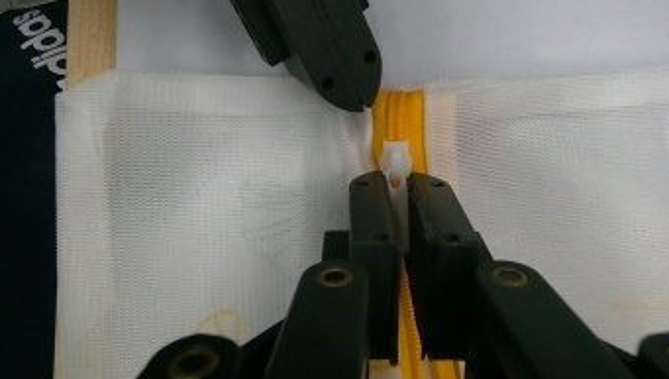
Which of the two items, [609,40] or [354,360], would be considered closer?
[354,360]

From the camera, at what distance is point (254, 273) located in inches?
4.32

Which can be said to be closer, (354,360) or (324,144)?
(354,360)

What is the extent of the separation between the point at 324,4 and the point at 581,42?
88 mm

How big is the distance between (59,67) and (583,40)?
18.2 centimetres

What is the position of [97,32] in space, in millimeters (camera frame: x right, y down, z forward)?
(-63, -42, 116)

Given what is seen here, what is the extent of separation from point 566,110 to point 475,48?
3.2 cm

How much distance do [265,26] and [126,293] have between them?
2.81 inches

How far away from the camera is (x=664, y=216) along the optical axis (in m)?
0.117

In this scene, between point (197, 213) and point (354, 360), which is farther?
point (197, 213)

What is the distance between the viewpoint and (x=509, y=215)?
0.115 metres

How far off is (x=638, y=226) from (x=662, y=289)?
1.8 centimetres

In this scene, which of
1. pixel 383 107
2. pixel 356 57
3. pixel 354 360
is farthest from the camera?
pixel 383 107

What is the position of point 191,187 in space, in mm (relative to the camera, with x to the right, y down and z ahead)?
(-36, -1, 112)

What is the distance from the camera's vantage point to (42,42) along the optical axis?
0.170 meters

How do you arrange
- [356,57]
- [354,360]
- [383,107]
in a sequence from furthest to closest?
1. [383,107]
2. [356,57]
3. [354,360]

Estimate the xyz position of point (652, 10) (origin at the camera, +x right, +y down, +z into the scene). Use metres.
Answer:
(0.103, -0.058, 0.129)

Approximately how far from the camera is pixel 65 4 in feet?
0.611

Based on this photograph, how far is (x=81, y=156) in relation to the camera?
10.9cm

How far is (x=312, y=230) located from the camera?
0.369 feet

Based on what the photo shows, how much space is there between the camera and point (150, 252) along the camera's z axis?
10.8 cm

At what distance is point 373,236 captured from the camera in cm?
6.8
